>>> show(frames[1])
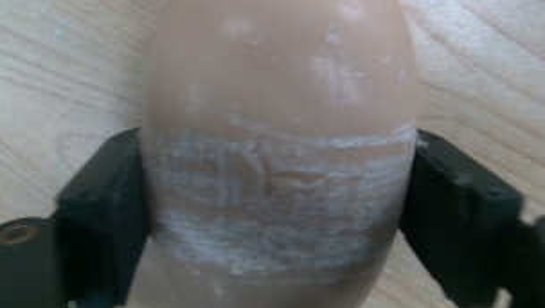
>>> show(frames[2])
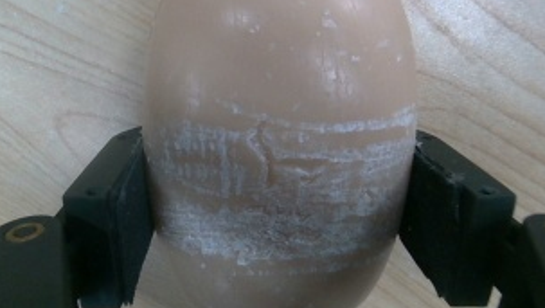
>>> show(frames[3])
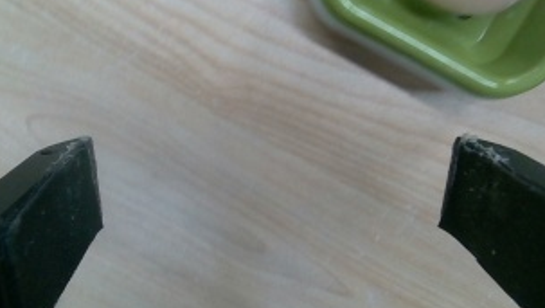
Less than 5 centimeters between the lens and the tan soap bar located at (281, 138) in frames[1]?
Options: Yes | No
No
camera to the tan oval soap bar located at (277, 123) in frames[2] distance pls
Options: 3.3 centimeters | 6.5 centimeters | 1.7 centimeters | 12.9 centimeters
6.5 centimeters
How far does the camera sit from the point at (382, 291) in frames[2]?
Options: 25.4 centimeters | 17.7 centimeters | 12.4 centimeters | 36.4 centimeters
12.4 centimeters
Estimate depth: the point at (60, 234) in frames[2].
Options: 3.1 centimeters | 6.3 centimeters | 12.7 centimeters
6.3 centimeters
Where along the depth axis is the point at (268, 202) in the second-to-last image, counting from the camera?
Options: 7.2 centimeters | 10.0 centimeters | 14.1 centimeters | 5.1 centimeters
7.2 centimeters
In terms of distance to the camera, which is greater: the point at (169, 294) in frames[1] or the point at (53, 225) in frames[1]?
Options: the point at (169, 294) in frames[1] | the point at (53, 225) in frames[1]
the point at (169, 294) in frames[1]
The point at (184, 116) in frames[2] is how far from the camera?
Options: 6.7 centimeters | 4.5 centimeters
6.7 centimeters
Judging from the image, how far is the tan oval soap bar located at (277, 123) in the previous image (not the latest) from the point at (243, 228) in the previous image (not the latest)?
2.2 centimeters
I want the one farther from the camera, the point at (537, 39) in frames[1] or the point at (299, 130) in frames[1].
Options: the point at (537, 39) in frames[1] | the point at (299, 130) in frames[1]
the point at (537, 39) in frames[1]
